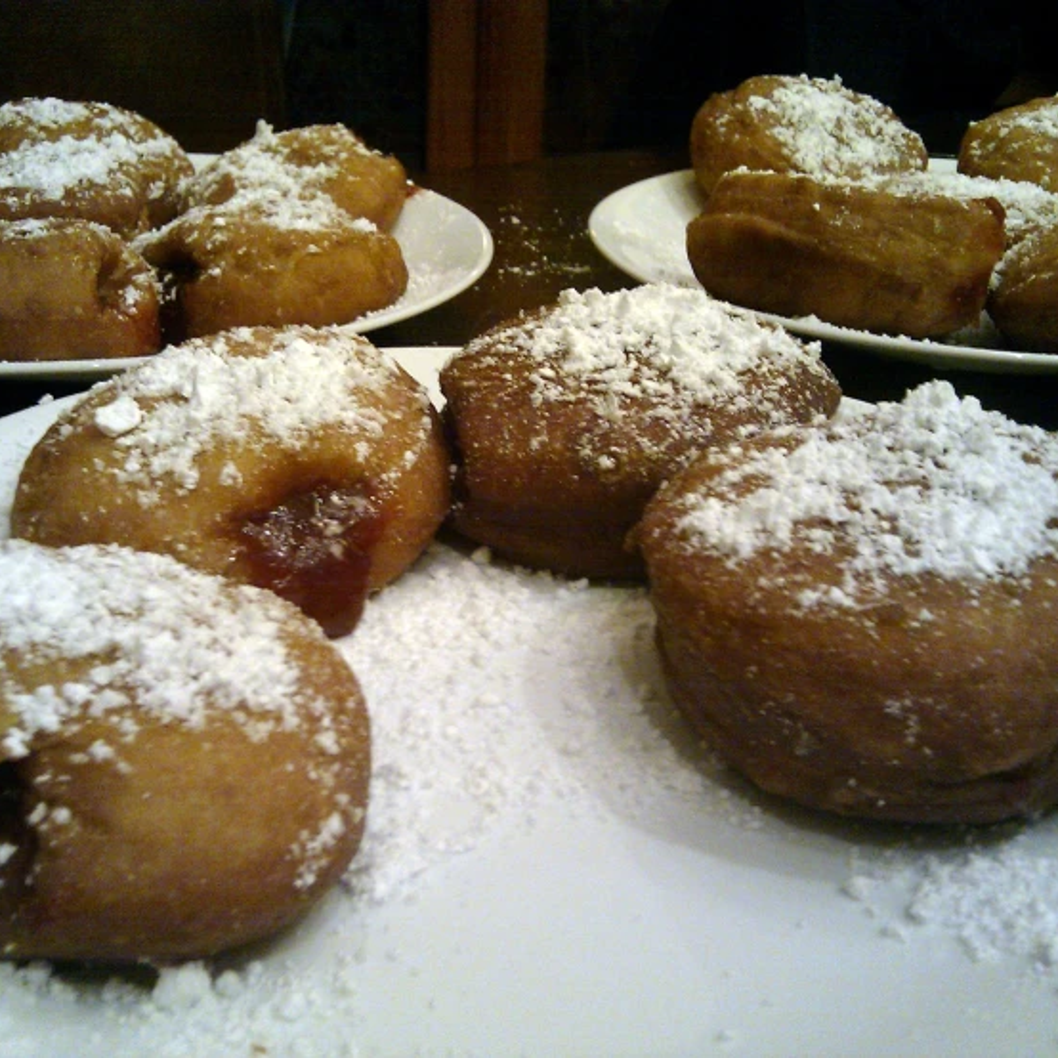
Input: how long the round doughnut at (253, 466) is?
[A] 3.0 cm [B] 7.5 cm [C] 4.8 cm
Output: [B] 7.5 cm
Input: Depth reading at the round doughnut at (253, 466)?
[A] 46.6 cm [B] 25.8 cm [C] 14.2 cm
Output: [B] 25.8 cm
